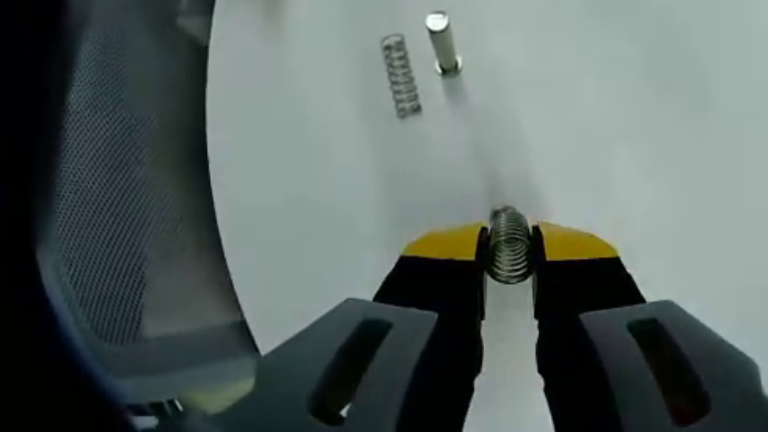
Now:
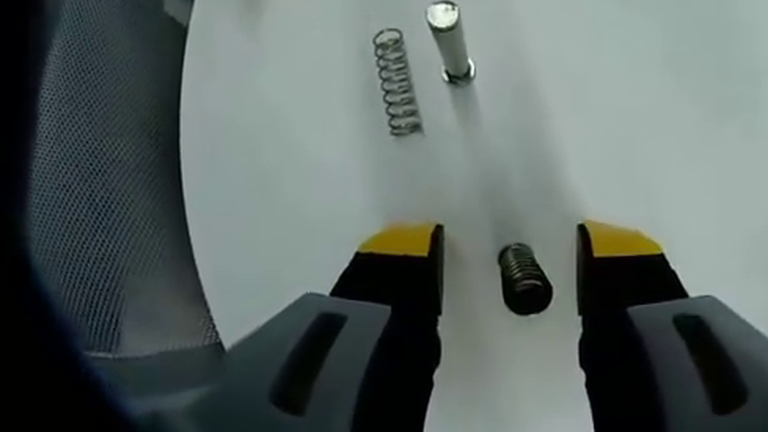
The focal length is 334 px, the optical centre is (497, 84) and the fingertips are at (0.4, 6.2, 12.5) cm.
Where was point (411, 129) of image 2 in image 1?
[413, 111]
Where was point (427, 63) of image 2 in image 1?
[424, 58]
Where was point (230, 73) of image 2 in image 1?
[254, 75]
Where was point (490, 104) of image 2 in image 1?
[475, 90]
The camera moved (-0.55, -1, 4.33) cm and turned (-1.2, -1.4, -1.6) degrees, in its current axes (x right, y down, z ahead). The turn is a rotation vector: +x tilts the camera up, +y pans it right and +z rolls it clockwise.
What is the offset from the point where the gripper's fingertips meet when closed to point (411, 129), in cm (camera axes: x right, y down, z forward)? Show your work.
In image 1: (413, 111)
Lens distortion: small
Without the rotation = (413, 111) rotated by (1.2, 1.4, 1.6) degrees = (421, 102)
Disparity in y = 102 − 129 = -27 px
Pixels from centre = 102 − 84 = 18 px
Depth = (focal length × move down − pixels from centre × move ahead) / disparity = (334 × (-1) − 18 × 4.33) / (-27) = (-334 − 77.94) / (-27) = -411.94 / (-27) = 15.3 cm
Right of the camera = (x − centre x) × depth / focal length = (411 − 497) × 15.3 / 334 = -3.9 cm
Down from the camera = (y − centre y) × depth / focal length = (129 − 84) × 15.3 / 334 = 2.1 cm
Offset = (right, down, depth) − fingertips = (-3.9, 2.1, 15.3) − (0.4, 6.2, 12.5) = (-4.3, -4.1, 2.8) cm
If I closed now, would that point be between the fingertips? no
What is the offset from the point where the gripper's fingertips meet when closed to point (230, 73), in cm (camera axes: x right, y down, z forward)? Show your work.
In image 1: (254, 75)
Lens distortion: too large to triangulate
Depth ≈ 16.4 cm
Right of the camera ≈ -17.2 cm
Down from the camera ≈ -0.7 cm
Offset = (right, down, depth) − fingertips = (-17.2, -0.7, 16.4) − (0.4, 6.2, 12.5) = (-17.6, -6.9, 3.9) cm
If I closed now, would that point be between the fingertips? no
